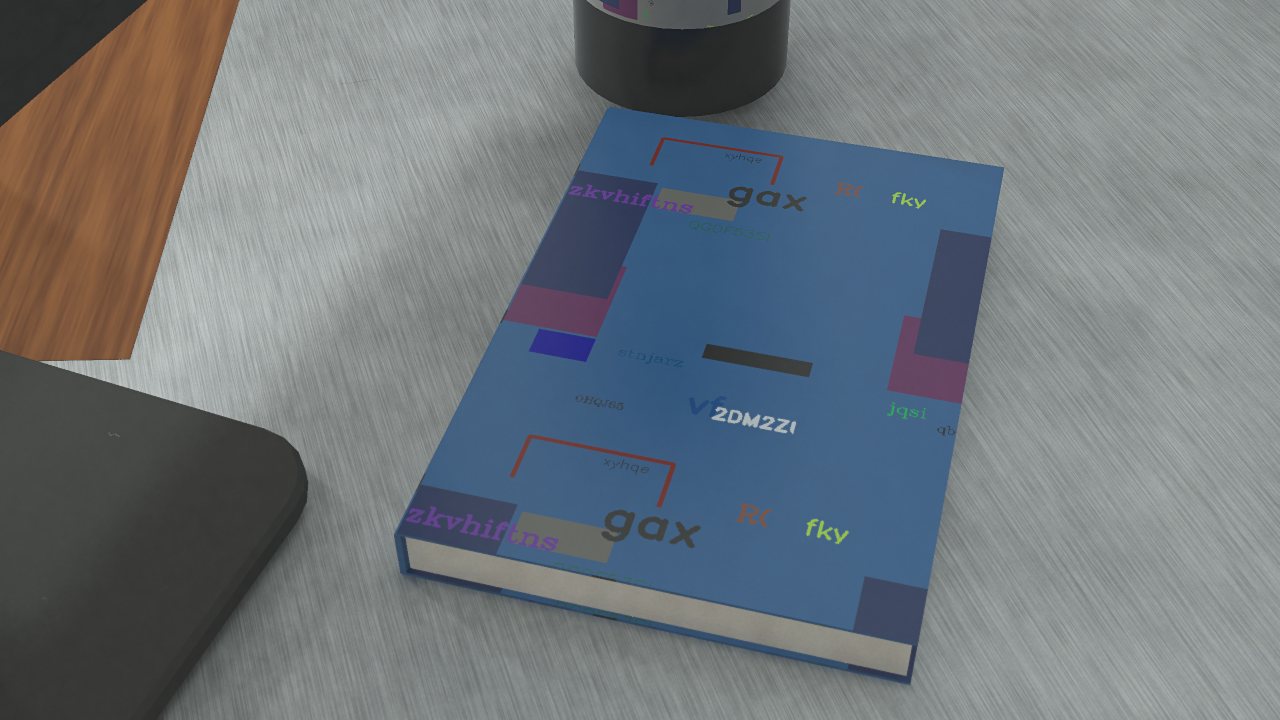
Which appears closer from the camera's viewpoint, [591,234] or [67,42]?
[67,42]

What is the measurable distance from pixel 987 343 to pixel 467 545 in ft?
0.639

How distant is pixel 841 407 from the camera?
48.8 cm

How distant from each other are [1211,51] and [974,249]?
196 mm

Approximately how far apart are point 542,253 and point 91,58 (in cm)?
24.6

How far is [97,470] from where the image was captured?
1.581 feet

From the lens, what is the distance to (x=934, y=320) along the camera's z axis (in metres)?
0.516

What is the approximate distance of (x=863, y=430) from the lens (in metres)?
0.481

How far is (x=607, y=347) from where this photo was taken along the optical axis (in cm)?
50.8

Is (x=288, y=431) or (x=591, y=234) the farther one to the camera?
(x=591, y=234)

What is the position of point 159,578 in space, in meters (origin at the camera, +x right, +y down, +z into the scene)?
(-0.136, 0.062, 0.452)

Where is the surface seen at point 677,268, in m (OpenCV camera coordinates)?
(0.013, -0.031, 0.536)

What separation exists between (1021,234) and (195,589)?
312mm

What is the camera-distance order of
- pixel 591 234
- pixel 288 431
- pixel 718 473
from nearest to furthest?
pixel 718 473 < pixel 288 431 < pixel 591 234

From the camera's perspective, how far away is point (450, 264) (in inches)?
22.31

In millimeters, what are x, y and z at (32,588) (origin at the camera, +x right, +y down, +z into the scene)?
(-171, 64, 449)

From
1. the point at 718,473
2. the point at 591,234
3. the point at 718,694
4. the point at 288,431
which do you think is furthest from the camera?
the point at 591,234

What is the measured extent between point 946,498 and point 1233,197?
195 millimetres

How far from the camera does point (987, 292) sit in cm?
55.4

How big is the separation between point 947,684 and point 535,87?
316mm

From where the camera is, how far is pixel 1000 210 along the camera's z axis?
0.587 meters

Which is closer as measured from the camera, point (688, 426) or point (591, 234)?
point (688, 426)

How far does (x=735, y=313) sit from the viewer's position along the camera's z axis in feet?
1.704
